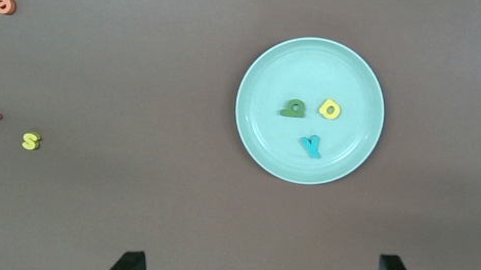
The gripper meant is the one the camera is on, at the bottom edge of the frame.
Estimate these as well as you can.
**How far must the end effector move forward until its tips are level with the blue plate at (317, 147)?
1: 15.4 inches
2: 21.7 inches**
1

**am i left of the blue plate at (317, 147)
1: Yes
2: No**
1

